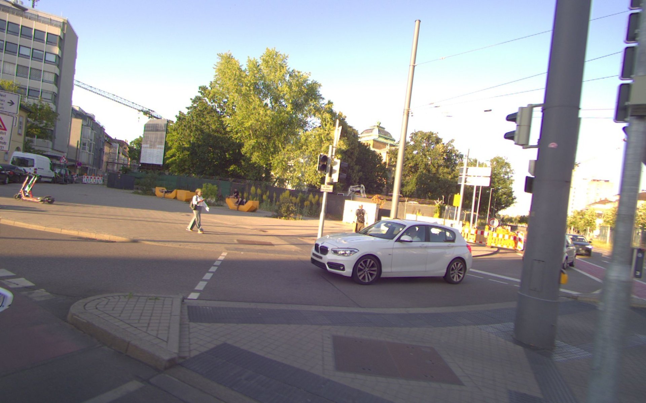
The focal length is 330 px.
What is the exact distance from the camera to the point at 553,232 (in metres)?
4.42

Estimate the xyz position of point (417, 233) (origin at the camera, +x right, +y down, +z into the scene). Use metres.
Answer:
(2.29, 0.54, 8.21)

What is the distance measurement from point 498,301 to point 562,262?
2974 mm

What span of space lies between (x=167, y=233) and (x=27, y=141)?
219 ft

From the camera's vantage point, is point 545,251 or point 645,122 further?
point 545,251

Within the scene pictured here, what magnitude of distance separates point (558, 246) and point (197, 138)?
56514 mm

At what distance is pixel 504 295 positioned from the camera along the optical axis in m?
7.71

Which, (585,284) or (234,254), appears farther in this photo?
(585,284)

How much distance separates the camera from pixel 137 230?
1133 centimetres

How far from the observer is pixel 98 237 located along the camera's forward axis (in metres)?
9.06

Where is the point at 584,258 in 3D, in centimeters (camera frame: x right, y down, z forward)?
(1799, 320, 2296)

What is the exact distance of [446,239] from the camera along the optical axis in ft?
28.6

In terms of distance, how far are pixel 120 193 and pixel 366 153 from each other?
149ft

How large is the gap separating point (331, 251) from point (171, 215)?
14.5 meters

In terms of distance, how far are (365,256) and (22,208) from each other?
14.4m

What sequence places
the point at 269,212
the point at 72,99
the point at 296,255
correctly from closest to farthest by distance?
1. the point at 296,255
2. the point at 269,212
3. the point at 72,99

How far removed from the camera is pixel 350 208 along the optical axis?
27676 mm

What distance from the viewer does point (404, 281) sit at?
807 cm

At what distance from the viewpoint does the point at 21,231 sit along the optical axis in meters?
9.16

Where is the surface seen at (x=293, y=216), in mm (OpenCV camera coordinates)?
(-2293, 412, 24909)

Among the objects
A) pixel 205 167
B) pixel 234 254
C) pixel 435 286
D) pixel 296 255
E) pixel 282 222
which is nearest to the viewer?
pixel 435 286

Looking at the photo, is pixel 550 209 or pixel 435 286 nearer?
pixel 550 209

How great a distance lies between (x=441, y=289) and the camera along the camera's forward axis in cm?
762
